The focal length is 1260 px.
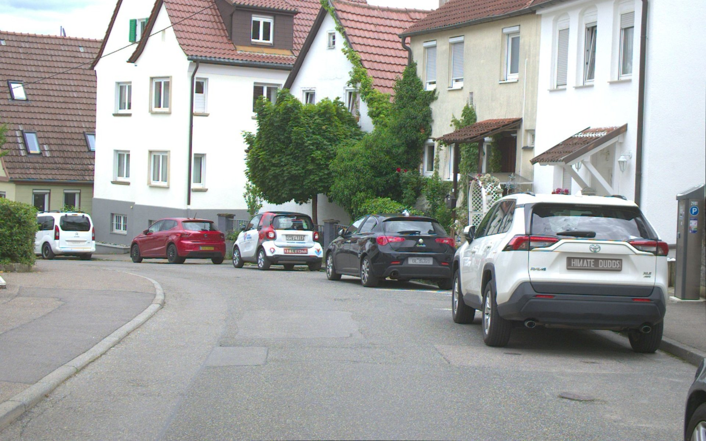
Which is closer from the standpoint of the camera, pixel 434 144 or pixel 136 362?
pixel 136 362

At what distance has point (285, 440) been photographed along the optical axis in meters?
7.90

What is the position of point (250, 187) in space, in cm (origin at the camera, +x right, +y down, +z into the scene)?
(-390, -112, 4909)

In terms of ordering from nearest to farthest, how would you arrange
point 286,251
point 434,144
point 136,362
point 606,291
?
point 136,362 → point 606,291 → point 286,251 → point 434,144

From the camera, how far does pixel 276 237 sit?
32448 mm

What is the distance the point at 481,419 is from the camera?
881 cm

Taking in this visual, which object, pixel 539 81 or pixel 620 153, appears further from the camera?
pixel 539 81

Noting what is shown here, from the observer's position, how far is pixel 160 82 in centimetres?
4942

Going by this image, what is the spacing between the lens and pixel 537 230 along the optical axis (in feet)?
42.3

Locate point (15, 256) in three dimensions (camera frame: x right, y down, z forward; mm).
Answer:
(-5983, 721, 22499)

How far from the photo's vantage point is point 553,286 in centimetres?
1263

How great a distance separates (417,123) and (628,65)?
415 inches

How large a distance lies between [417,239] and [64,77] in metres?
40.0

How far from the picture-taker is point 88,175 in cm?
5775

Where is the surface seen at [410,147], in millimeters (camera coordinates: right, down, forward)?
(1651, -1873, 34876)

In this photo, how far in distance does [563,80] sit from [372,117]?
1247 centimetres

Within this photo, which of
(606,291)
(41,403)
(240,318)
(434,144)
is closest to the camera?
(41,403)

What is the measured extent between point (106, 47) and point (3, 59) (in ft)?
19.5

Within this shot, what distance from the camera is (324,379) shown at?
1058 cm

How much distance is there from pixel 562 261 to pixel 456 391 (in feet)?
9.84

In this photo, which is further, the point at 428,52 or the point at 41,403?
the point at 428,52

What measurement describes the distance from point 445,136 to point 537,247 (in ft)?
71.3

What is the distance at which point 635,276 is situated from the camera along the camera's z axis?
498 inches
